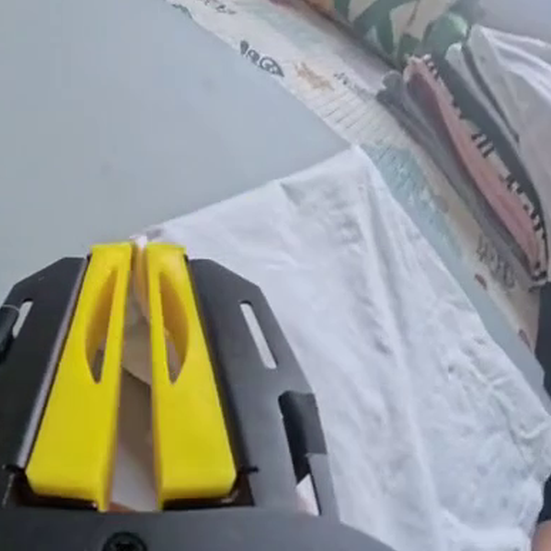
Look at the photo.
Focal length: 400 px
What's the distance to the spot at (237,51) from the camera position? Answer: 70.2 centimeters
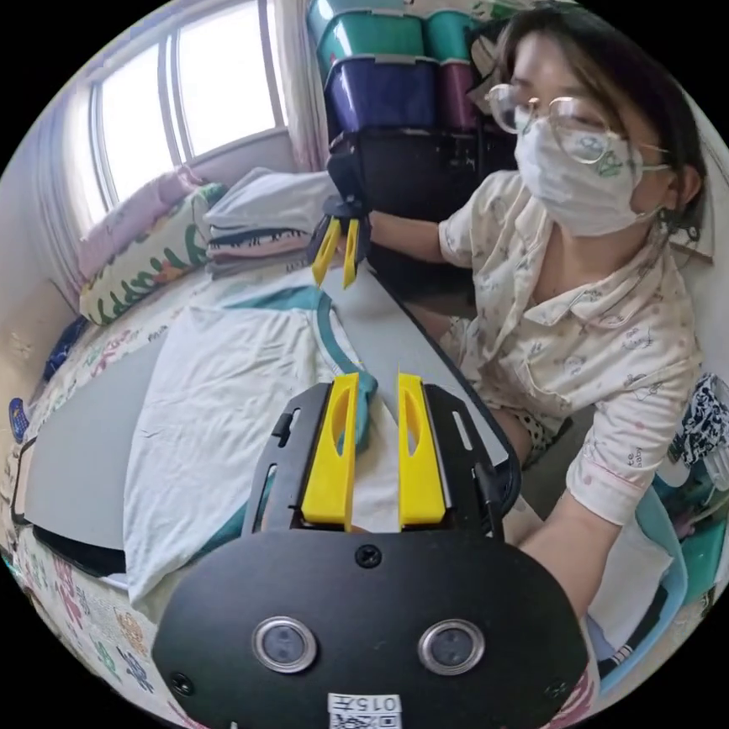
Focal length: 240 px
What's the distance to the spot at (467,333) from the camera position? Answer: 103.1 centimeters
